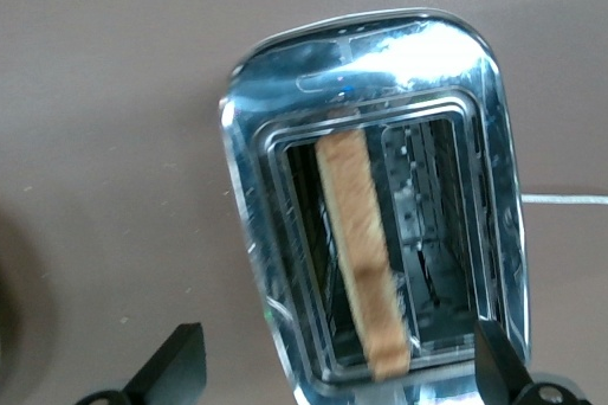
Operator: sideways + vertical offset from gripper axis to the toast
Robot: right by 0.007 metres / up by 0.002 metres
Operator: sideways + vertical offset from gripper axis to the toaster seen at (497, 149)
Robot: right by 0.079 metres / up by 0.057 metres
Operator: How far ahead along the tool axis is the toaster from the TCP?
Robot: 0.085 metres
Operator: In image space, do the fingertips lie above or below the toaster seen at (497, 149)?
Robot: below
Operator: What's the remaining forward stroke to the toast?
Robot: 0.077 metres
